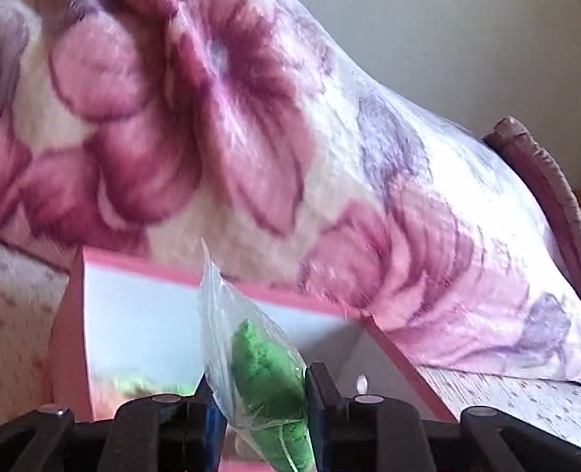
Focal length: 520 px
[request] Find which of the spot at (21, 191) and the spot at (160, 306) lies farther from the camera.
[reply] The spot at (21, 191)
[request] Find which of the spot at (536, 10) and the spot at (433, 263) lies farther from the camera.
[reply] The spot at (536, 10)
[request] Find which of the spot at (444, 67) and the spot at (30, 182) lies farther from the camera.
[reply] The spot at (444, 67)
[request] How far back from the lens is the spot at (276, 314)? Roughly is fine.
[reply] About 46cm
[request] Find the real distance, not the image one, between the spot at (444, 67) and the spot at (160, 306). Roughly is fine.
[reply] About 118cm
